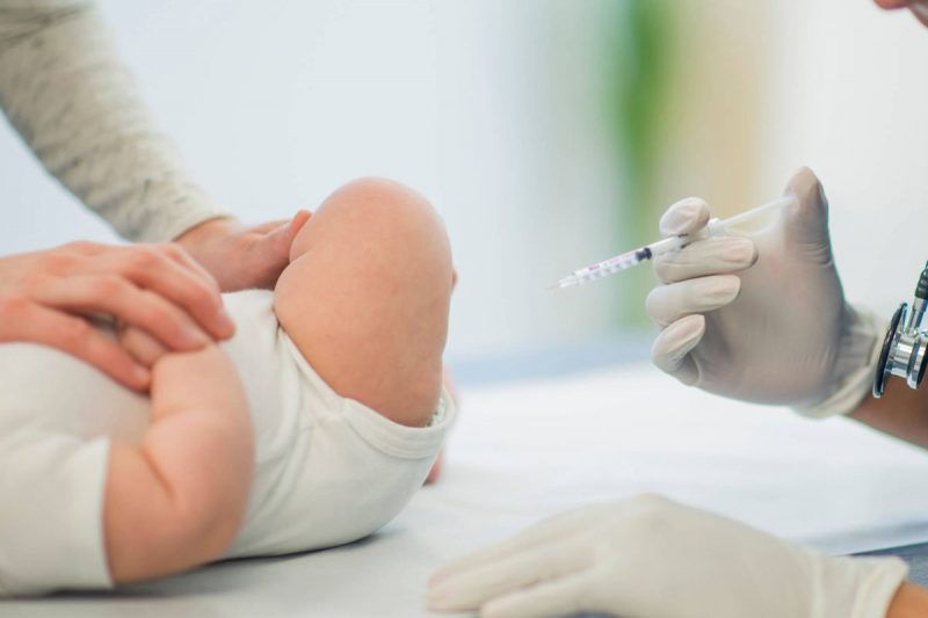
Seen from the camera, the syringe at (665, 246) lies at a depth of 29.9in.
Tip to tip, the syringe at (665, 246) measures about 5.1in.
